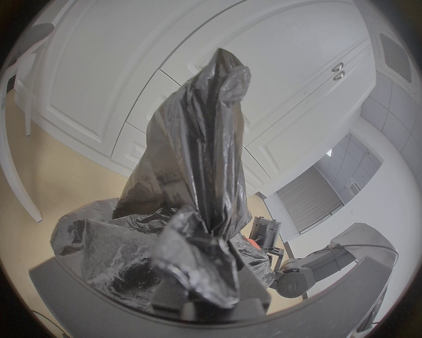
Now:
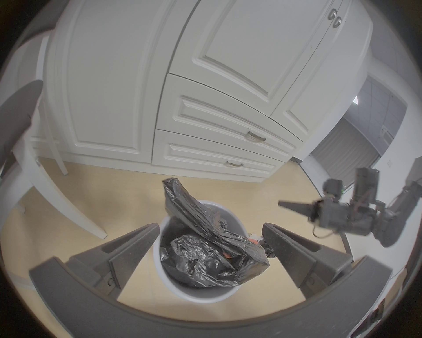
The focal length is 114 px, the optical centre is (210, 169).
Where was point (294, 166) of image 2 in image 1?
[258, 200]
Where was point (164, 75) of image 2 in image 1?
[154, 70]
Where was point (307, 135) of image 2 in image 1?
[277, 174]
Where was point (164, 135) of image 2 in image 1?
[133, 131]
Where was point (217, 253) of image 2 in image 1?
moved
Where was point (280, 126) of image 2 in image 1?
[253, 159]
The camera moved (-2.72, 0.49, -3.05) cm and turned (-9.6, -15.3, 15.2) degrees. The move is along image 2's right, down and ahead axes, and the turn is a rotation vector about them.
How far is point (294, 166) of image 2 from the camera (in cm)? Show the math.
Same point in image 1: (258, 200)
Lens distortion: too large to triangulate
Estimated depth ~ 171.5 cm
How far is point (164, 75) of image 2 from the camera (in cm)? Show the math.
Same point in image 1: (154, 70)
Lens distortion: too large to triangulate
Estimated depth ~ 23.8 cm
